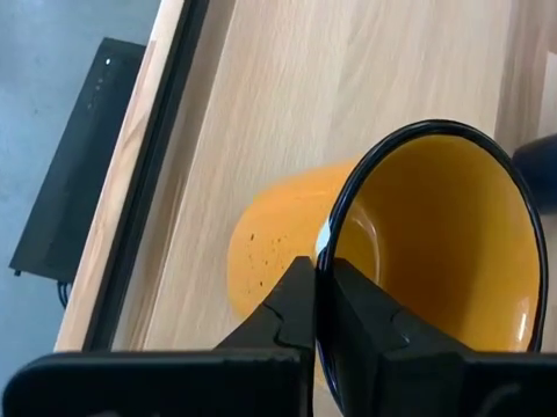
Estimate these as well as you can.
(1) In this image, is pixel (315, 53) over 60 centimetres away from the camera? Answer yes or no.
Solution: no
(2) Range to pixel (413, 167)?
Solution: roughly 14.1 centimetres
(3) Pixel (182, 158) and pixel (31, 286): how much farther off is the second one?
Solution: roughly 69.3 centimetres
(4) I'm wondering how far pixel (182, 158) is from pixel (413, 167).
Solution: roughly 27.1 centimetres
